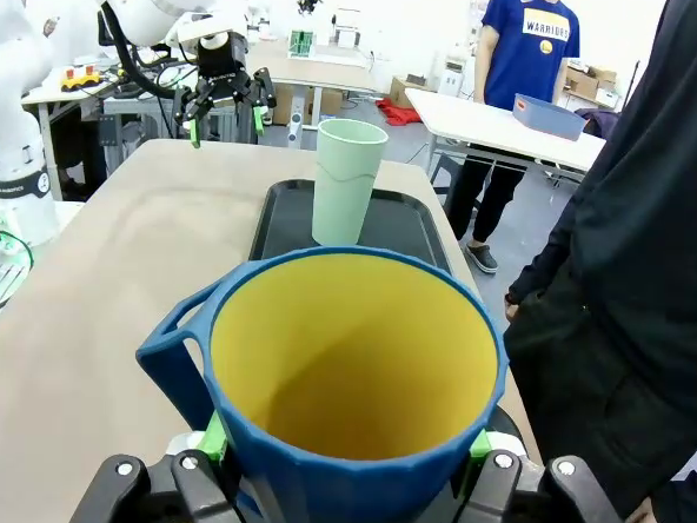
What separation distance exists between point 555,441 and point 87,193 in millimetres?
2415

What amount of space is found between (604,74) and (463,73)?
1450 mm

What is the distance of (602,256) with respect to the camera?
401mm

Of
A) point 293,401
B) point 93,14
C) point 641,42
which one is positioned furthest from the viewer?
point 641,42

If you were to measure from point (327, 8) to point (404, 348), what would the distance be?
425.1cm

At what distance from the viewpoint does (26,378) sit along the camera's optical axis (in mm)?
326

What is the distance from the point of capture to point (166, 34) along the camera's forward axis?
1.885 ft

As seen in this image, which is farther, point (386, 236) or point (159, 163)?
point (159, 163)

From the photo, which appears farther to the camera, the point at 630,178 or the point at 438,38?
the point at 438,38

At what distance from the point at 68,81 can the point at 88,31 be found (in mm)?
2139

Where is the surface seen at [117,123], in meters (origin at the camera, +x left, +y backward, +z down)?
(0.992, -1.573, -0.602)

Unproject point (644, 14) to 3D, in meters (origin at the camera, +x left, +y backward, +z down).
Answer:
(-2.865, -2.872, -2.422)

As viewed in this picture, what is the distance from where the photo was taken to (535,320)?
53.1 centimetres

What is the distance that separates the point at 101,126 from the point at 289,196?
1364 mm

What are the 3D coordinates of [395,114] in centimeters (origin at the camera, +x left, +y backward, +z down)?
(-44.5, -389.2, -140.6)

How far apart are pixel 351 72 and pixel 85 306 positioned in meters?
1.586

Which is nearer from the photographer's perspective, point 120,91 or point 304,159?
point 304,159

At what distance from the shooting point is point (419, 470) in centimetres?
7.6

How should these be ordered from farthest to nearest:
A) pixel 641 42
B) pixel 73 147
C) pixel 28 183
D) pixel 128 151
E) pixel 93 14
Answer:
pixel 641 42 → pixel 93 14 → pixel 73 147 → pixel 128 151 → pixel 28 183

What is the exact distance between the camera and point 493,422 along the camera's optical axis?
36.8cm

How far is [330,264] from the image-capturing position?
12.6cm

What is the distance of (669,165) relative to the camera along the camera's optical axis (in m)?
0.333

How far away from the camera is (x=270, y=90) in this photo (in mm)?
572
